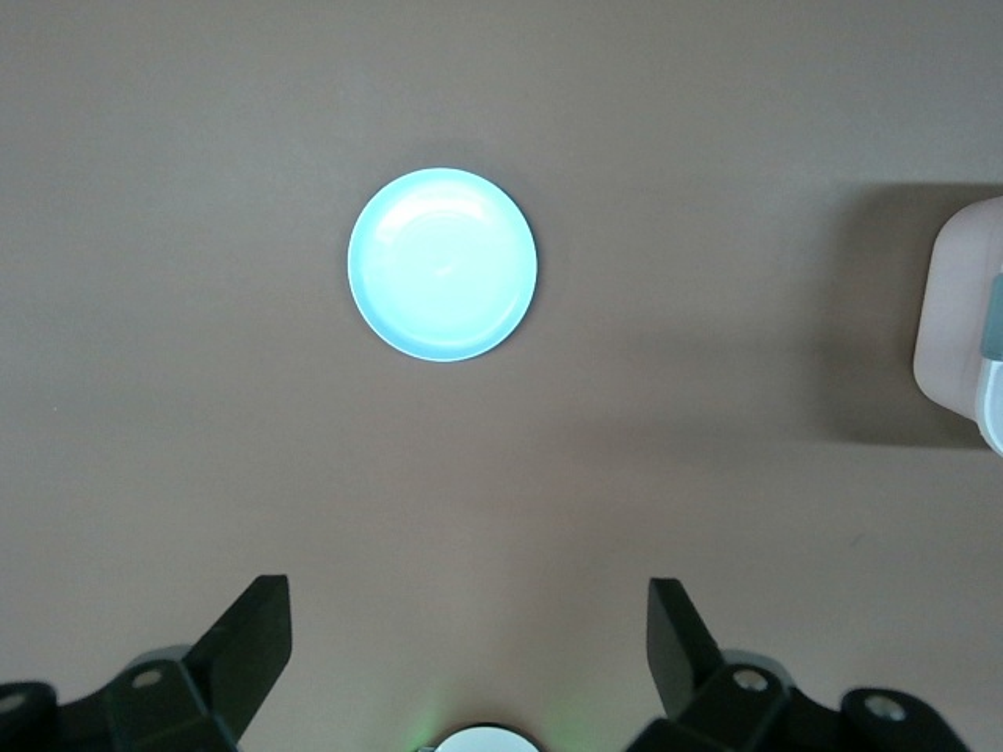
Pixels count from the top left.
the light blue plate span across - 7.3 inches.
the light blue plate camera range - 23.5 inches.
